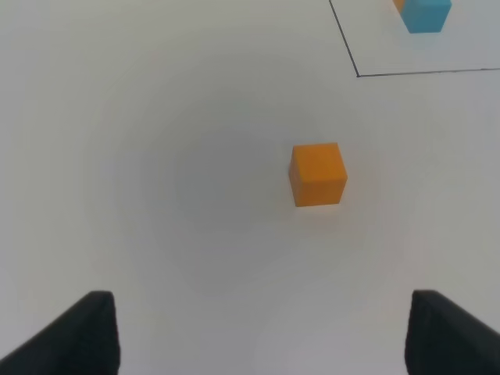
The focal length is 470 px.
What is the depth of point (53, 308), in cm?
35.4
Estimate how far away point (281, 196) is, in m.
0.42
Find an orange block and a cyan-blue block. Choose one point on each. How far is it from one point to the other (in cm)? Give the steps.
Orange block: pixel (318, 175), depth ≈ 38.9 cm
Cyan-blue block: pixel (424, 16), depth ≈ 55.5 cm
Offset across the image ≈ 23.8 cm
Depth offset = 55.5 − 38.9 = 16.6 cm
Total distance = √(offset across the image² + depth offset²) = √(23.8² + 16.6²) = 29.0 cm
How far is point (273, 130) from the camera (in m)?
0.46
